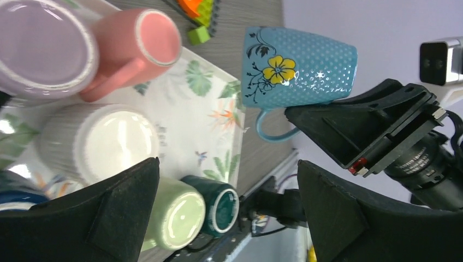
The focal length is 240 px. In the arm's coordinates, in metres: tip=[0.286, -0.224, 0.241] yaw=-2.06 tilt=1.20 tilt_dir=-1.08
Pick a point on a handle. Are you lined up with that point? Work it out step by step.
Handle: pixel (134, 66)
Spot straight below the gripper: (121, 152)
Error right in the picture ≈ 0.013 m
Error up in the picture ≈ 0.083 m
Picture right, in the arm's axes = (cos(yaw), sin(yaw)) = (cos(-2.06), sin(-2.06)) = (-0.470, -0.883)
Picture up, in the arm's axes = (-sin(yaw), cos(yaw)) = (0.883, -0.470)
Move = error right · picture right + error up · picture up = 0.013 · (-0.470, -0.883) + 0.083 · (0.883, -0.470) = (0.067, -0.050) m
Goal = tip + move = (0.286, -0.224) + (0.067, -0.050) = (0.353, -0.274) m
Length of the move = √(0.067² + (-0.050)²) = 0.084 m
Lined up (within 0.02 m)? 0.084 ≥ 0.02, so no
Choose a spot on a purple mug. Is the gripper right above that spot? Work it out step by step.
Purple mug: pixel (48, 47)
Spot straight below the gripper: (121, 152)
Error right in the picture ≈ -0.055 m
Error up in the picture ≈ 0.084 m
Picture right, in the arm's axes = (cos(yaw), sin(yaw)) = (cos(-2.06), sin(-2.06)) = (-0.470, -0.883)
Picture up, in the arm's axes = (-sin(yaw), cos(yaw)) = (0.883, -0.470)
Move = error right · picture right + error up · picture up = -0.055 · (-0.470, -0.883) + 0.084 · (0.883, -0.470) = (0.100, 0.009) m
Goal = tip + move = (0.286, -0.224) + (0.100, 0.009) = (0.386, -0.215) m
Length of the move = √(0.100² + 0.009²) = 0.100 m
Lined up (within 0.02 m)? 0.100 ≥ 0.02, so no
